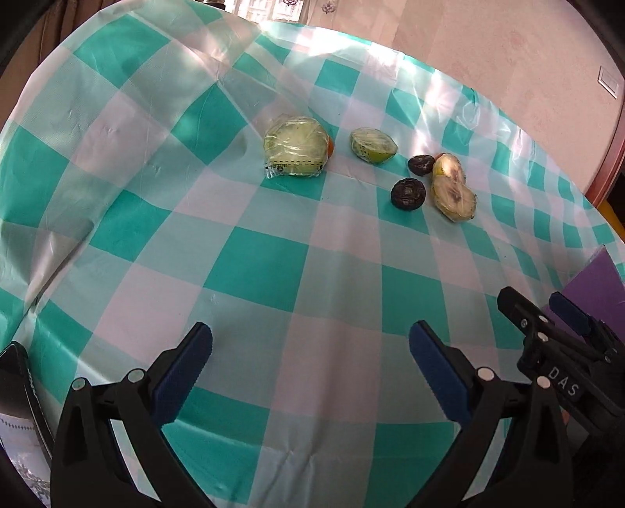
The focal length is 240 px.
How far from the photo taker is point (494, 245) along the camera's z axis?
0.802ft

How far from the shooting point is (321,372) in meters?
0.12

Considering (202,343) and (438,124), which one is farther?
(438,124)

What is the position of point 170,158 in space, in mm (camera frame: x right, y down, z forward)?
(-112, -78, 156)

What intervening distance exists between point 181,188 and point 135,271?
0.09 metres

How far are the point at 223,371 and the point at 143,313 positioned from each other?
0.194 feet

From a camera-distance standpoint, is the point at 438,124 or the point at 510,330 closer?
the point at 510,330

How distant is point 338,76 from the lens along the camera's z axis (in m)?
0.29

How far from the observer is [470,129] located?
30.5cm

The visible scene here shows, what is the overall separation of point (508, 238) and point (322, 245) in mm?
301

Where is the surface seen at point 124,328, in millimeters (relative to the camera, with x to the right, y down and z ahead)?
(-108, 41, 103)

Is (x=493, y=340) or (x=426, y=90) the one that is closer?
(x=493, y=340)

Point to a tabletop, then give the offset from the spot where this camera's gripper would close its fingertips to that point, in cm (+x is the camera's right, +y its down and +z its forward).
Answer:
(258, 269), offset (-3.3, -2.7, 2.1)

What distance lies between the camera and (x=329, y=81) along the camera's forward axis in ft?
0.94

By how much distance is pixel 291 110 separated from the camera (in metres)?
0.22

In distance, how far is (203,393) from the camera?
3.77 inches

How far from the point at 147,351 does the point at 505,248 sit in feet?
1.26

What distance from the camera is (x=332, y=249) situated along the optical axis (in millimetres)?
176
